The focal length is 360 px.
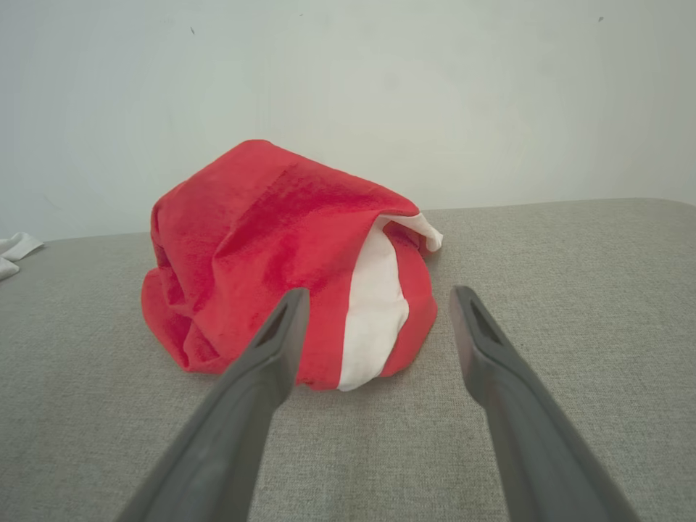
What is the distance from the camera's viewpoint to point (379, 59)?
53.3 centimetres

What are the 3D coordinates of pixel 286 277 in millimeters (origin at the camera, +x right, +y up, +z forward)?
(-37, -10, 222)

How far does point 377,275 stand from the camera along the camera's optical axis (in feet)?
0.781

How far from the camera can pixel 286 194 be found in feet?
0.784

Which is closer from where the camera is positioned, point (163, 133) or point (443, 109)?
point (443, 109)

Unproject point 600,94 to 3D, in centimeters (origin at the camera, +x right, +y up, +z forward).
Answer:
(37.1, 24.8, 48.9)

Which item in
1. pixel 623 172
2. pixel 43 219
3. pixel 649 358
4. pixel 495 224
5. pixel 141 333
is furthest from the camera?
pixel 43 219

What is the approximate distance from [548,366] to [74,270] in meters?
0.490

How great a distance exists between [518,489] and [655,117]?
66.1 cm

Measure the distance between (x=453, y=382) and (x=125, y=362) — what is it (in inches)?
9.11

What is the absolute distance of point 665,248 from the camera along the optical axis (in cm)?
28.6

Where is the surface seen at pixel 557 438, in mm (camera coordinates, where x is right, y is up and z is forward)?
(38, -32, 57)

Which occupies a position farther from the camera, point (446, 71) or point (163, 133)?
point (163, 133)

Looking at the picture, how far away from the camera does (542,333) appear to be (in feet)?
0.715

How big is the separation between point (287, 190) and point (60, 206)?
738 mm

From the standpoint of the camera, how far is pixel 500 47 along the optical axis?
0.493 metres

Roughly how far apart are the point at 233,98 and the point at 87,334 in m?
0.432

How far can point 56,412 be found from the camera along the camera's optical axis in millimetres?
239

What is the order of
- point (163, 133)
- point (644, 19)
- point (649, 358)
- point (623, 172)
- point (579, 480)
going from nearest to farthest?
point (579, 480), point (649, 358), point (644, 19), point (623, 172), point (163, 133)

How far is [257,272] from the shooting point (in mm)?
215

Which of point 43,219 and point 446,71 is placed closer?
point 446,71

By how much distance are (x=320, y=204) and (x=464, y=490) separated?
0.615ft

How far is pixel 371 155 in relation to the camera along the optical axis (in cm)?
59.6
